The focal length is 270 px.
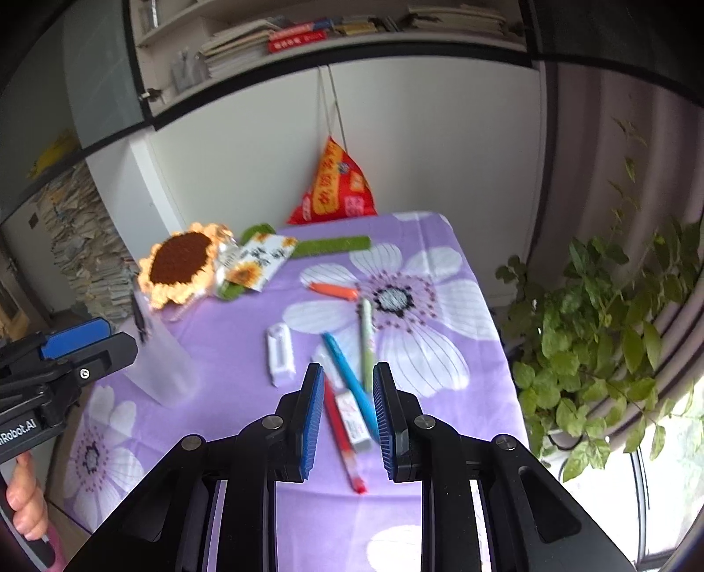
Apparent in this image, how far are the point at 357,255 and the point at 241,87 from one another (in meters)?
0.519

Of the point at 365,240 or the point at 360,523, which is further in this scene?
the point at 365,240

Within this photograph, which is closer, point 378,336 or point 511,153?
point 378,336

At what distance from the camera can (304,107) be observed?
1.623ft

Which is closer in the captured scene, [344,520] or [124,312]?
[344,520]

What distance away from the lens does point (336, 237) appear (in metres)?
0.404

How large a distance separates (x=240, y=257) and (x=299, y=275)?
101 mm

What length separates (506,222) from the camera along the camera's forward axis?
675mm

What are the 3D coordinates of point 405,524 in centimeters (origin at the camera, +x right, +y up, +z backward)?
(4.2, -16.7, -14.8)

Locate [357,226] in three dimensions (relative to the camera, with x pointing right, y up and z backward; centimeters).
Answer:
(1.5, 12.8, -45.6)

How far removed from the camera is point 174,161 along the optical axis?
0.561m

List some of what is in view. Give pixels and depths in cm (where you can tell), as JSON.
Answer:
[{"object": "red triangular pouch", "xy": [335, 185], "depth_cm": 50.1}, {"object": "crocheted orange-and-brown sunflower", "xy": [183, 264], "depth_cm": 37.1}, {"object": "blue pen", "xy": [348, 374], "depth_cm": 25.0}, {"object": "sunflower-print card", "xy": [258, 260], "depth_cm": 38.4}, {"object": "leafy plant", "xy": [616, 326]}, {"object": "white correction-tape case", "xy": [280, 352], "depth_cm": 27.4}]

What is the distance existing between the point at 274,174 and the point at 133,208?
0.461 m

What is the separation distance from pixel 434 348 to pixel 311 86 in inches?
23.02

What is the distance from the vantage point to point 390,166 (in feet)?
1.950

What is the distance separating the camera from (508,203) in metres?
0.632

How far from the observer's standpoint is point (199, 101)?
46.9 centimetres

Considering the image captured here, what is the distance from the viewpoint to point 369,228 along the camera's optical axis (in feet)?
1.462
